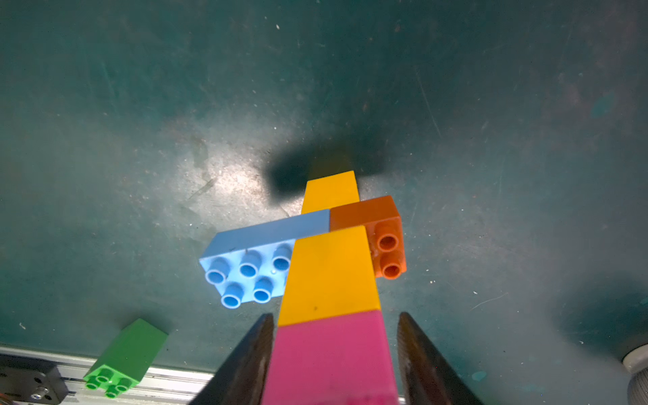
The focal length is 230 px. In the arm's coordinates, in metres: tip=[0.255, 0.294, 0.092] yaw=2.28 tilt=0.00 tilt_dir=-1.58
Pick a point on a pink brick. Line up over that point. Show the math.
Pink brick: at (333, 357)
Where the gripper would land: (330, 220)
Error right in the image ≈ 0.001 m
Error up in the image ≈ 0.027 m (as if seen from straight overhead; perspective puts the point's pixel below the landing spot)
Image right, in the arm's axes = (cos(yaw), sin(yaw)) = (cos(2.28), sin(2.28)) = (-0.651, 0.759)
Image up, in the arm's axes = (-sin(yaw), cos(yaw)) = (-0.759, -0.651)
Move = error right × image right + error up × image up = 0.001 × (-0.651, 0.759) + 0.027 × (-0.759, -0.651) = (-0.021, -0.017) m
New position = tip + move = (0.255, 0.294) + (-0.021, -0.017) = (0.234, 0.277) m
Distance to move = √((-0.021)² + (-0.017)²) = 0.027 m
Lined up before the move (within 0.02 m)? 0.027 ≥ 0.02, so no
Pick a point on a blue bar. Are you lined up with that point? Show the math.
Blue bar: at (252, 266)
Where the gripper would land: (330, 220)
Error right in the image ≈ -0.038 m
Error up in the image ≈ 0.013 m (as if seen from straight overhead; perspective puts the point's pixel below the landing spot)
Image right, in the arm's axes = (cos(yaw), sin(yaw)) = (cos(2.28), sin(2.28)) = (-0.651, 0.759)
Image up, in the arm's axes = (-sin(yaw), cos(yaw)) = (-0.759, -0.651)
Move = error right × image right + error up × image up = -0.038 × (-0.651, 0.759) + 0.013 × (-0.759, -0.651) = (0.015, -0.037) m
New position = tip + move = (0.255, 0.294) + (0.015, -0.037) = (0.270, 0.257) m
Distance to move = √(0.015² + (-0.037)²) = 0.040 m
Lined up (within 0.02 m)? 0.040 ≥ 0.02, so no
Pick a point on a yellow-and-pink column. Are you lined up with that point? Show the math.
Yellow-and-pink column: at (329, 270)
Where the gripper would land: (330, 220)
Error right in the image ≈ -0.001 m
Error up in the image ≈ 0.030 m (as if seen from straight overhead; perspective puts the point's pixel below the landing spot)
Image right, in the arm's axes = (cos(yaw), sin(yaw)) = (cos(2.28), sin(2.28)) = (-0.651, 0.759)
Image up, in the arm's axes = (-sin(yaw), cos(yaw)) = (-0.759, -0.651)
Move = error right × image right + error up × image up = -0.001 × (-0.651, 0.759) + 0.030 × (-0.759, -0.651) = (-0.022, -0.020) m
New position = tip + move = (0.255, 0.294) + (-0.022, -0.020) = (0.233, 0.274) m
Distance to move = √((-0.022)² + (-0.020)²) = 0.030 m
Lined up (within 0.02 m)? 0.030 ≥ 0.02, so no
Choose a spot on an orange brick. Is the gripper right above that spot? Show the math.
Orange brick: at (378, 227)
Where the gripper would land: (330, 220)
Error right in the image ≈ 0.021 m
Error up in the image ≈ 0.034 m (as if seen from straight overhead; perspective puts the point's pixel below the landing spot)
Image right, in the arm's axes = (cos(yaw), sin(yaw)) = (cos(2.28), sin(2.28)) = (-0.651, 0.759)
Image up, in the arm's axes = (-sin(yaw), cos(yaw)) = (-0.759, -0.651)
Move = error right × image right + error up × image up = 0.021 × (-0.651, 0.759) + 0.034 × (-0.759, -0.651) = (-0.039, -0.006) m
New position = tip + move = (0.255, 0.294) + (-0.039, -0.006) = (0.216, 0.288) m
Distance to move = √((-0.039)² + (-0.006)²) = 0.039 m
Lined up (within 0.02 m)? 0.039 ≥ 0.02, so no
